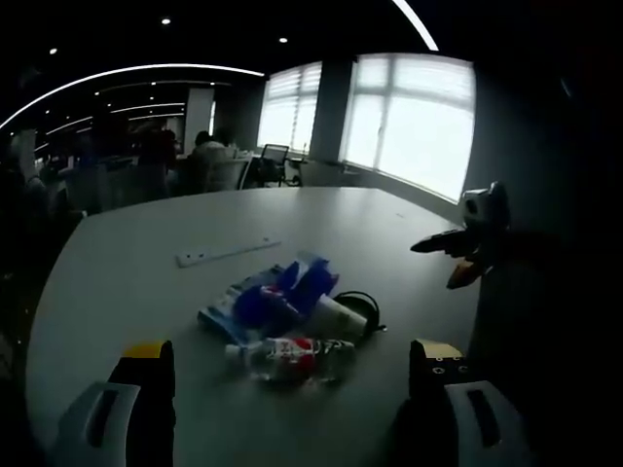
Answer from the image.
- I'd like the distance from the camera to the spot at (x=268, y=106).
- 384.6 centimeters
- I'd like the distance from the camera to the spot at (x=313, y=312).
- 32.1 centimeters
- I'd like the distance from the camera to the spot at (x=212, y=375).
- 23.6 centimeters
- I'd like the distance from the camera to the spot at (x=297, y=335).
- 31.9 centimeters
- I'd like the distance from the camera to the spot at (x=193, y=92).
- 344.9 centimeters
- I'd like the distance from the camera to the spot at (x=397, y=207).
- 101.5 centimeters
